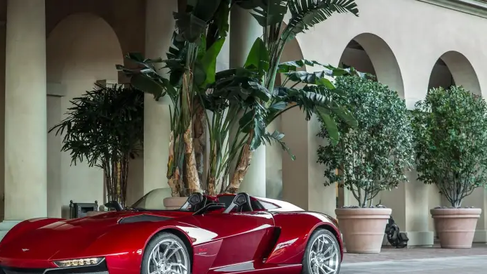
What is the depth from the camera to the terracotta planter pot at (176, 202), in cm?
1092.2
